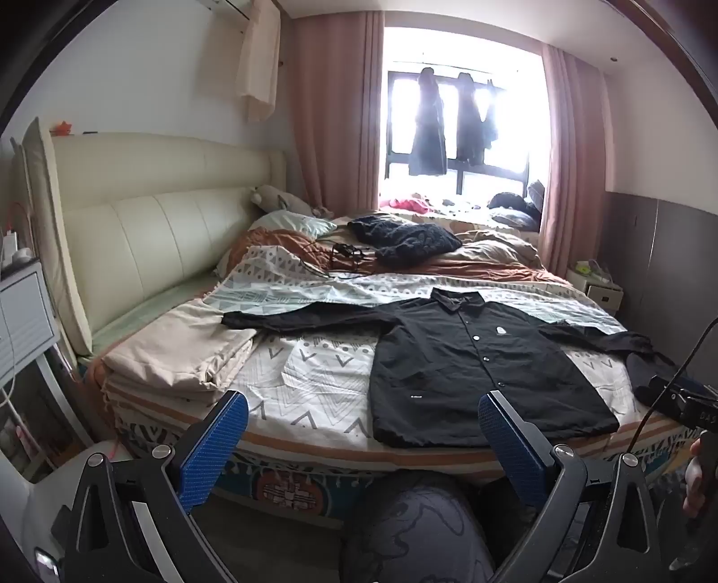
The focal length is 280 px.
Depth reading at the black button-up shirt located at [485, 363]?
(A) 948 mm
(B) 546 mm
B
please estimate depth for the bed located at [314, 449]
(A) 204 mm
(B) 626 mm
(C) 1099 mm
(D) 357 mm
D
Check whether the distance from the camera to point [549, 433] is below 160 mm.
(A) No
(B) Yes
A
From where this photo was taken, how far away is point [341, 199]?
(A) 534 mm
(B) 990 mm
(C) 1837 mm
C
